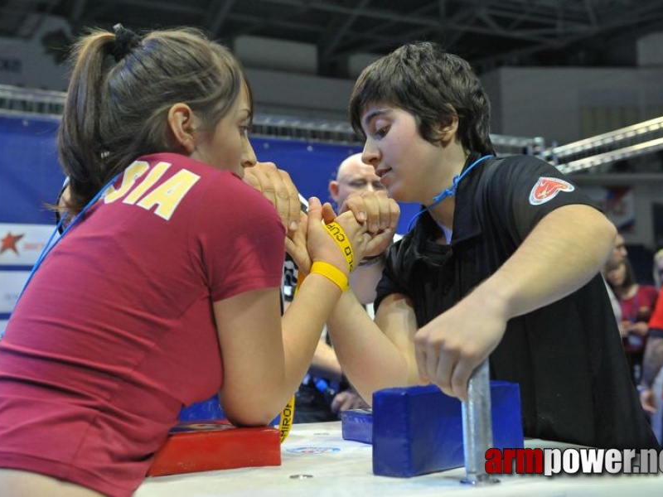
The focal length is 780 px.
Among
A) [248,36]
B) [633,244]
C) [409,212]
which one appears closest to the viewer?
[409,212]

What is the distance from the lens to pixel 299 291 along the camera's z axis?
3.59ft

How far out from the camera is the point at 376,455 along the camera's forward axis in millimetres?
854

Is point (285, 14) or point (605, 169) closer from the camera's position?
point (285, 14)

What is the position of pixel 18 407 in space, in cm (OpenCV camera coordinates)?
(-33, 17, 82)

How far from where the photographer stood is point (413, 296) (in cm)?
149

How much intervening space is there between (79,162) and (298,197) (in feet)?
1.28

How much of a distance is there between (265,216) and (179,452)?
293 mm

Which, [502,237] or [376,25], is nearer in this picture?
[502,237]

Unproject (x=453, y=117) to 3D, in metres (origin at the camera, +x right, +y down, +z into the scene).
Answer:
(0.23, -0.25, 1.46)

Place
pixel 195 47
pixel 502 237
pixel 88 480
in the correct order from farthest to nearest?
pixel 502 237
pixel 195 47
pixel 88 480

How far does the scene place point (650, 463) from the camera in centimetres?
82

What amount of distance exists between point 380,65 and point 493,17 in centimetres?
1111

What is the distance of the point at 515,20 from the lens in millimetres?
11728

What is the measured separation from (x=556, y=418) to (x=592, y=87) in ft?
43.3

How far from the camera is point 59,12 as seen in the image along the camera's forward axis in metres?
10.4

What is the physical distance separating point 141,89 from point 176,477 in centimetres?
49

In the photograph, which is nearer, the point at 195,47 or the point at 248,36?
the point at 195,47

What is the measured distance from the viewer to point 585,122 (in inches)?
522

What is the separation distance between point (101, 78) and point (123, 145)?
0.37ft

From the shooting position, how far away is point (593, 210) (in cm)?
107

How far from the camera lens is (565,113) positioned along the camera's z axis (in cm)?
1324

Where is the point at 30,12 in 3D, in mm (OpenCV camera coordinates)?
(-3757, -2941, 9764)
